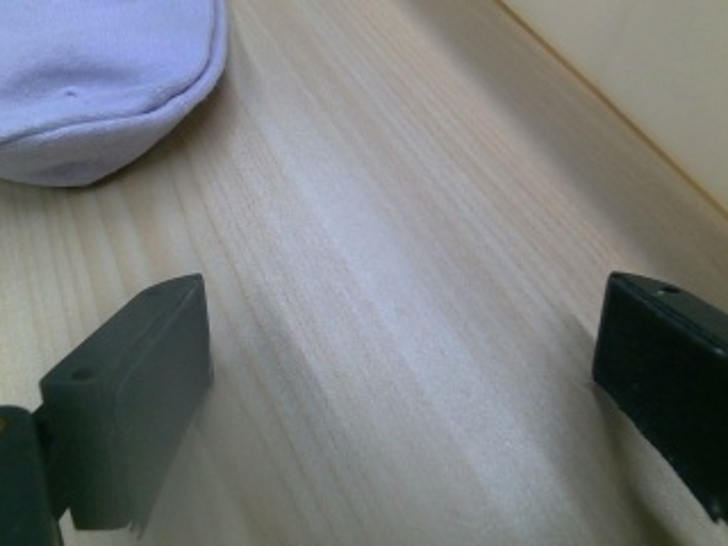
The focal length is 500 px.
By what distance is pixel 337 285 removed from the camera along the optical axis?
112 millimetres

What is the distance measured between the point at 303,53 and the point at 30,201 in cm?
8.7

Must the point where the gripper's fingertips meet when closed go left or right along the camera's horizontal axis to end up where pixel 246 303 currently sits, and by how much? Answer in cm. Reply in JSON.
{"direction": "left", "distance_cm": 3.4}

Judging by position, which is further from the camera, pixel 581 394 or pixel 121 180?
pixel 121 180

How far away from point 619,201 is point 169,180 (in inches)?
4.46

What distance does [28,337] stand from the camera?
0.107m

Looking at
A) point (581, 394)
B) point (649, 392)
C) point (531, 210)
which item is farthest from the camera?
point (531, 210)

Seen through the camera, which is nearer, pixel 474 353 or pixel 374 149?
pixel 474 353

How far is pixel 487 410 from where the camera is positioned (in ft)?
0.321

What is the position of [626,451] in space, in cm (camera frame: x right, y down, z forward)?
(5.0, 3.4, 9.3)

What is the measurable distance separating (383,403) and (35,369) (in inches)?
2.91

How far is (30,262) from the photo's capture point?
11.6 cm

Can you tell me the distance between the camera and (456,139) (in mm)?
132

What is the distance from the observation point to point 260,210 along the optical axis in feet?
0.401

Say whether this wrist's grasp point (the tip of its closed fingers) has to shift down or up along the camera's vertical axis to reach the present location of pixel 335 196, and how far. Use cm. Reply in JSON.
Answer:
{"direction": "up", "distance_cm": 2.5}

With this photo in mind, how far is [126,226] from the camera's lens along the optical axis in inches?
4.75

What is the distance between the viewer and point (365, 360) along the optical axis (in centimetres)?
10.3

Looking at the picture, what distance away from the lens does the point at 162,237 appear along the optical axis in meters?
0.119

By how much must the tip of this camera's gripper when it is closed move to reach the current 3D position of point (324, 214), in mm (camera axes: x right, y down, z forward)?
(-17, -21, 9)

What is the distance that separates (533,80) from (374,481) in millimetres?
116

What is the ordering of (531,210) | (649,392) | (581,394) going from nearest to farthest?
(649,392) < (581,394) < (531,210)

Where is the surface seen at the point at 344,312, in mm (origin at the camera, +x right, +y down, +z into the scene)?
(-4, 9, 108)

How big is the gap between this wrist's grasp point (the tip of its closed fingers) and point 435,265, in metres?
0.012

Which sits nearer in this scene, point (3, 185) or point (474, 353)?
point (474, 353)

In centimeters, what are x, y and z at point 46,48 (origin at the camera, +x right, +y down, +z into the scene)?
(-8.2, -5.8, 12.5)

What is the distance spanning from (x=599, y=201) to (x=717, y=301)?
0.033 meters

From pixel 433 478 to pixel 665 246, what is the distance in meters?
0.075
